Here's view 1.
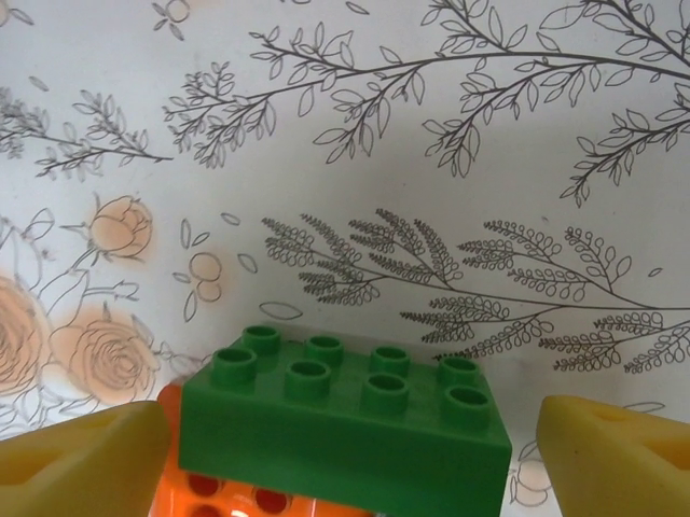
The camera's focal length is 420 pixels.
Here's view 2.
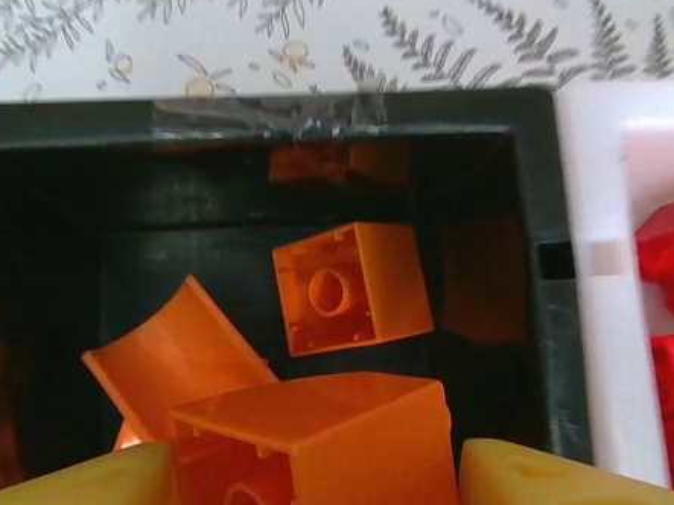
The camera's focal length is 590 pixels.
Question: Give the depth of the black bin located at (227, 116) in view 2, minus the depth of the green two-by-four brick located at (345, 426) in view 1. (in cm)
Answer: 3.3

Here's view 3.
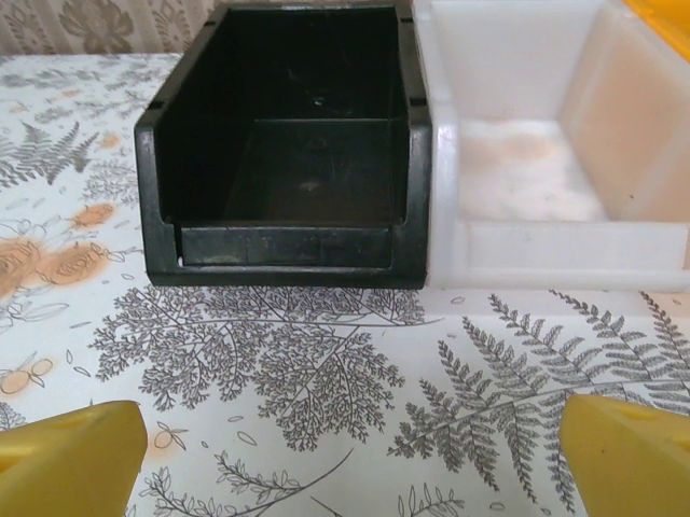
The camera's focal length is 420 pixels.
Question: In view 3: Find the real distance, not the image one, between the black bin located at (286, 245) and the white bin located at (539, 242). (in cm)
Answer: 11.0

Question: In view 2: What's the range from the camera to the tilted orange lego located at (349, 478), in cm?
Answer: 7.9

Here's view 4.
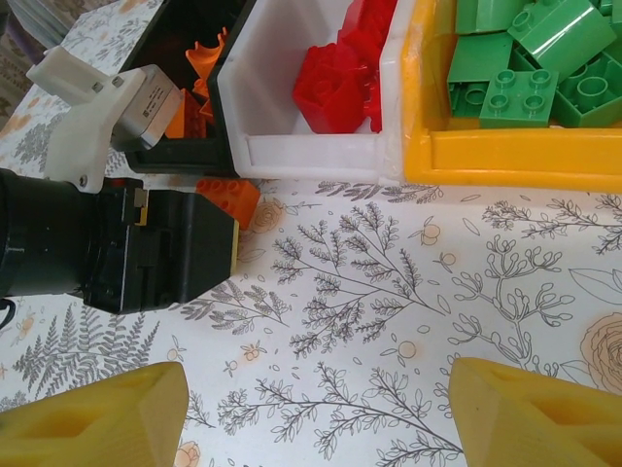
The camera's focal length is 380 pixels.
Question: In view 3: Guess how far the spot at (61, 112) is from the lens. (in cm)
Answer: 33.5

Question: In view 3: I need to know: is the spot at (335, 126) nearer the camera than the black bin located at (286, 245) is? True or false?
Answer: False.

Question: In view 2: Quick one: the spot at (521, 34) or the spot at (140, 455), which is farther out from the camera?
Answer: spot at (521, 34)

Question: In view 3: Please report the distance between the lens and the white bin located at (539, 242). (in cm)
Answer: 18.4

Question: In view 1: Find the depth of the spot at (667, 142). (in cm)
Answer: 9.1

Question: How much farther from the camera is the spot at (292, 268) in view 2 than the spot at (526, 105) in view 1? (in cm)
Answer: 7.8

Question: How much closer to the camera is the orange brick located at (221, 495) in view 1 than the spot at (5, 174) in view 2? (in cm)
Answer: 2.0

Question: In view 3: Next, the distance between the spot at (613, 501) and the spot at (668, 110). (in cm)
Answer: 18.8

